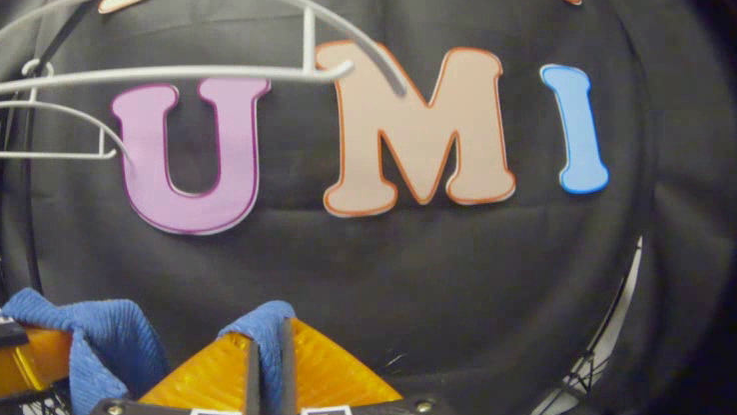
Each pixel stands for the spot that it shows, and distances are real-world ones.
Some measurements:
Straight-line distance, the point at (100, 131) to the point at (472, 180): sixty-five centimetres.
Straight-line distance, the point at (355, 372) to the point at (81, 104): sixty-six centimetres.
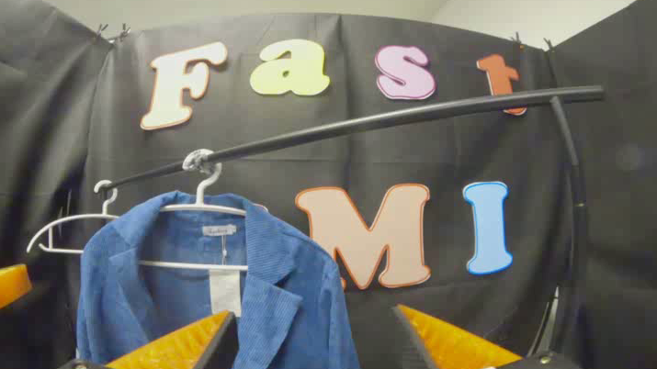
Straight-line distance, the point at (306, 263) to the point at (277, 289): six centimetres.
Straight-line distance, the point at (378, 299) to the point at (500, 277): thirty-eight centimetres.
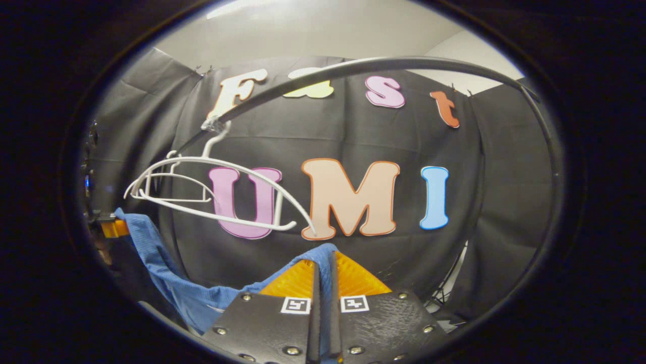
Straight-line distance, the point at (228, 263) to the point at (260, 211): thirty-three centimetres.
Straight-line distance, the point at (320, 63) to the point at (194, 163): seventy-nine centimetres.
